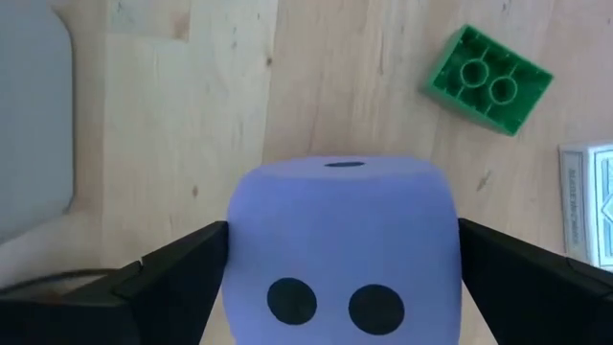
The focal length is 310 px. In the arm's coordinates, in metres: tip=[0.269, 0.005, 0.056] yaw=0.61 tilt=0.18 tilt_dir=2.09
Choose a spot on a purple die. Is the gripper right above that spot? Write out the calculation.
Purple die: pixel (343, 276)
Where the gripper would land: (337, 229)
Gap right in the picture ≈ 0.001 m
Gap up in the picture ≈ -0.008 m
Picture right, in the arm's axes = (cos(yaw), sin(yaw)) = (cos(0.61), sin(0.61)) = (0.820, 0.573)
Picture up, in the arm's axes = (-sin(yaw), cos(yaw)) = (-0.573, 0.820)
Move = gap right * picture right + gap up * picture up = 0.001 * (0.820, 0.573) + (-0.008) * (-0.573, 0.820) = (0.005, -0.006) m
New position = tip + move = (0.269, 0.005) + (0.005, -0.006) = (0.274, -0.001) m
Length of the move = sqrt(0.005^2 + (-0.006)^2) = 0.008 m
Lined up (within 0.02 m)? 0.008 < 0.02, so yes
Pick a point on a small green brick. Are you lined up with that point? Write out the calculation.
Small green brick: pixel (484, 80)
Where the gripper would land: (337, 229)
Gap right in the picture ≈ 0.069 m
Gap up in the picture ≈ 0.055 m
Picture right, in the arm's axes = (cos(yaw), sin(yaw)) = (cos(0.61), sin(0.61)) = (0.820, 0.573)
Picture up, in the arm's axes = (-sin(yaw), cos(yaw)) = (-0.573, 0.820)
Move = gap right * picture right + gap up * picture up = 0.069 * (0.820, 0.573) + 0.055 * (-0.573, 0.820) = (0.025, 0.085) m
New position = tip + move = (0.269, 0.005) + (0.025, 0.085) = (0.294, 0.090) m
Length of the move = sqrt(0.025^2 + 0.085^2) = 0.089 m
Lined up (within 0.02 m)? 0.089 >= 0.02, so no
